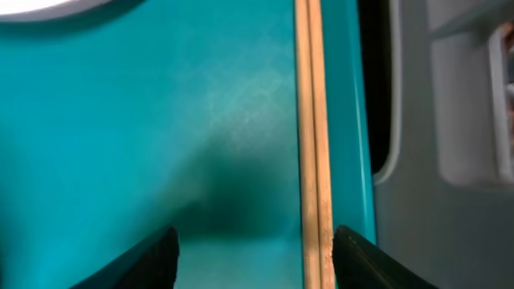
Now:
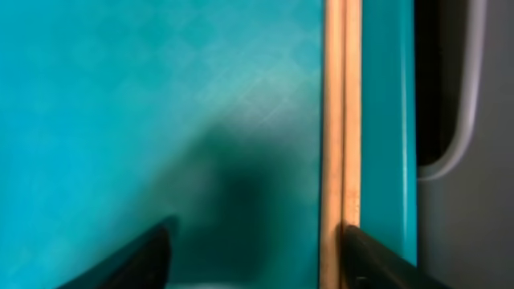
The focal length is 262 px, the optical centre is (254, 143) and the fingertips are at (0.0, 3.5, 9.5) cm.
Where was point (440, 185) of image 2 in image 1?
[383, 188]
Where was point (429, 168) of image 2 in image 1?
[375, 175]
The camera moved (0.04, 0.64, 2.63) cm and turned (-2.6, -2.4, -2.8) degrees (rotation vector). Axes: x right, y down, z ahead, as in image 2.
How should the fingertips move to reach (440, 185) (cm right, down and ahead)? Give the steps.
Same point in image 1: (383, 188)
Lens distortion: small
With the camera's turn undone = (383, 188) rotated by (2.6, 2.4, 2.8) degrees = (394, 183)
Shift in x = 394 - 440 = -46 px
Pixels from centre = 394 - 254 = 140 px
Depth = (focal length × move right - pixels from centre × move ahead) / shift = (262 × 0.04 - 140 × 2.63) / (-46) = (10.48 - 368.2) / (-46) = -357.72 / (-46) = 7.8 cm
Right of the camera = (x - centre x) × depth / focal length = (440 - 254) × 7.8 / 262 = 5.5 cm
Down from the camera = (y - centre y) × depth / focal length = (185 - 143) × 7.8 / 262 = 1.3 cm
Offset = (right, down, depth) - fingertips = (5.5, 1.3, 7.8) - (0.0, 3.5, 9.5) = (5.5, -2.2, -1.7) cm
If I closed now, would that point be between the fingertips? no
